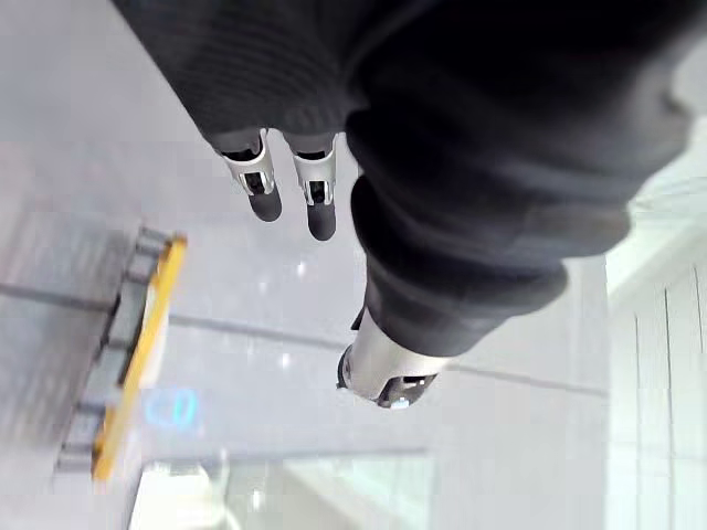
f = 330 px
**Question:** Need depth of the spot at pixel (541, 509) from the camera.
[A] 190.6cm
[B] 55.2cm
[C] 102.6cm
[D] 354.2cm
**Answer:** [C] 102.6cm

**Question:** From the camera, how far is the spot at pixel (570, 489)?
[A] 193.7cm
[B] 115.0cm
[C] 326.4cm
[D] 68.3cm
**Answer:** [B] 115.0cm

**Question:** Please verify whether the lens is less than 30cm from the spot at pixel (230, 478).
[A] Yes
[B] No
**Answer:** [B] No

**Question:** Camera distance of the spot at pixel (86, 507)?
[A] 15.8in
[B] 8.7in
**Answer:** [A] 15.8in

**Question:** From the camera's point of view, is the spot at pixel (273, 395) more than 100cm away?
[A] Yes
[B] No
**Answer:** [B] No

